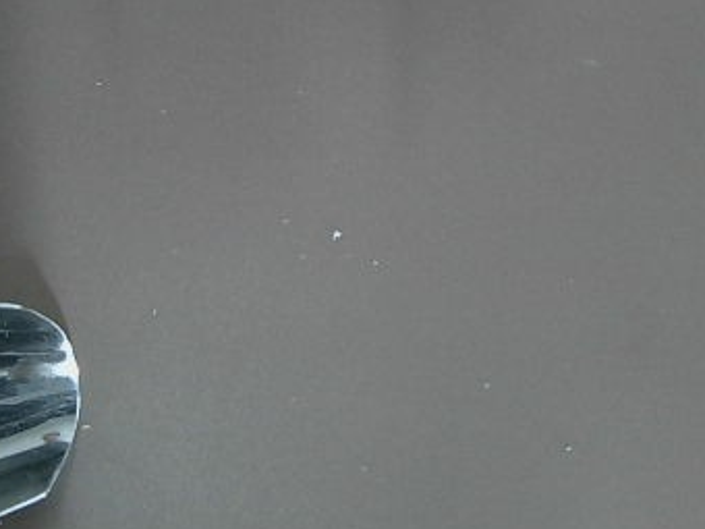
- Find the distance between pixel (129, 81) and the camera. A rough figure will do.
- around 324 millimetres
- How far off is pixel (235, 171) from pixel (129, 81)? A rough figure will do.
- around 48 millimetres
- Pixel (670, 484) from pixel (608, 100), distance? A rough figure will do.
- around 147 millimetres
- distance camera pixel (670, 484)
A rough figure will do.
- around 384 millimetres
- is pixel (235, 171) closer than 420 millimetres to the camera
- yes
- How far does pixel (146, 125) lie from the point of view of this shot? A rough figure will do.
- around 328 millimetres
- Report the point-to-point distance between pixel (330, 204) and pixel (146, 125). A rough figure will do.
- around 71 millimetres
